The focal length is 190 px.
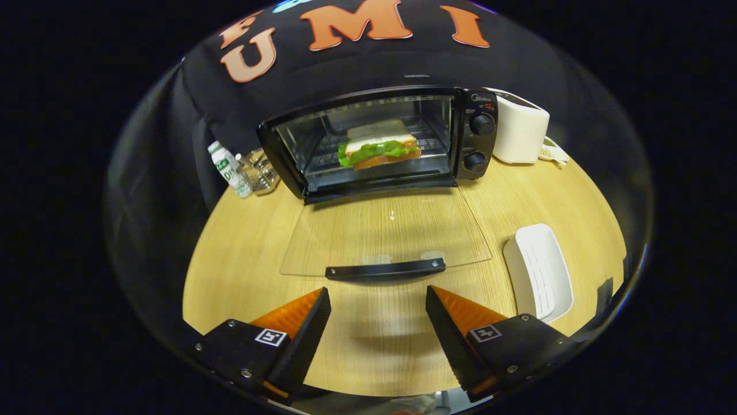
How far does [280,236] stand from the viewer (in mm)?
312

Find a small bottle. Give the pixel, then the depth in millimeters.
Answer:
(229, 168), 327 millimeters

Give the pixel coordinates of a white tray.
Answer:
(538, 271)

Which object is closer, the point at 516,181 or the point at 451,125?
the point at 451,125

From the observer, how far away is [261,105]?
0.530 metres

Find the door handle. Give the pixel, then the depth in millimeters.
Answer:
(385, 269), 226 millimeters

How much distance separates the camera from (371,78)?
464 millimetres

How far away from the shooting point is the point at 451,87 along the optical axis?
0.522 feet

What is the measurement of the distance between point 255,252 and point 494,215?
1.392ft

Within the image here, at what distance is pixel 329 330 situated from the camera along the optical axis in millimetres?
198

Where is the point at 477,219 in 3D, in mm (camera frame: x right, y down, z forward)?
(158, 7, 260)

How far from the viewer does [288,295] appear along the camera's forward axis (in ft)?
0.779

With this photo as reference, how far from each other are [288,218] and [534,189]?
48.7cm

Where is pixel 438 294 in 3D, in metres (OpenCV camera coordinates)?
(0.048, 0.068, 0.124)

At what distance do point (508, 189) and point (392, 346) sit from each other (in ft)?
1.120

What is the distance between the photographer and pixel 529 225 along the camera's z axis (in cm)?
23.0

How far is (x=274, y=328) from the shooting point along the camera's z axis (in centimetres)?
7.8

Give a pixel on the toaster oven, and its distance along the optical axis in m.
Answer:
[380,141], 0.228 m

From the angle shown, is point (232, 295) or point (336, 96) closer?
point (336, 96)

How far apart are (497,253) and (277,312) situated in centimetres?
26.7

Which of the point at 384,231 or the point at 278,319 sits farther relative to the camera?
the point at 384,231
